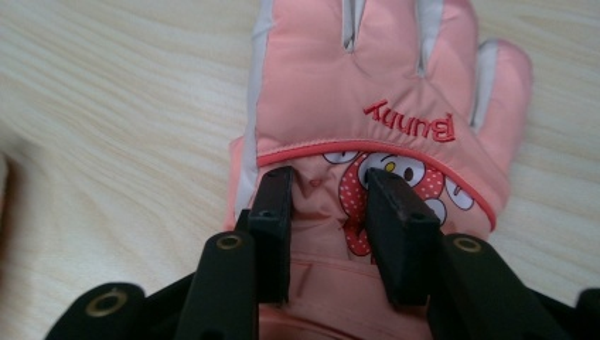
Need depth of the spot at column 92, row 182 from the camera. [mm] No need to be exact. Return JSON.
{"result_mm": 144}
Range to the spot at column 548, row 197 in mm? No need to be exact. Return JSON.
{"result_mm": 123}
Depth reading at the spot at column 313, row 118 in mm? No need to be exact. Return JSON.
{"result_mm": 98}
